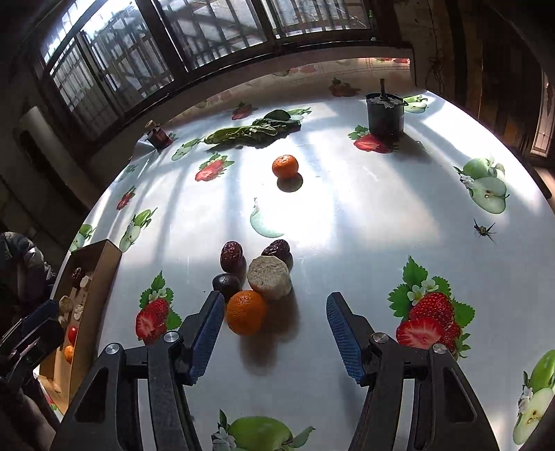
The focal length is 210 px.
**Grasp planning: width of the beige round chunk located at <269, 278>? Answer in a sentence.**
The breadth of the beige round chunk located at <269, 278> is about 3.0 centimeters.

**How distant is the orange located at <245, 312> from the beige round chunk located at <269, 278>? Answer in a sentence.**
As the crow flies, the beige round chunk located at <269, 278> to the orange located at <245, 312> is 3.0 centimeters.

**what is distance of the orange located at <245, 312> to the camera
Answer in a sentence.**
The orange located at <245, 312> has a depth from the camera of 13.9 centimeters.

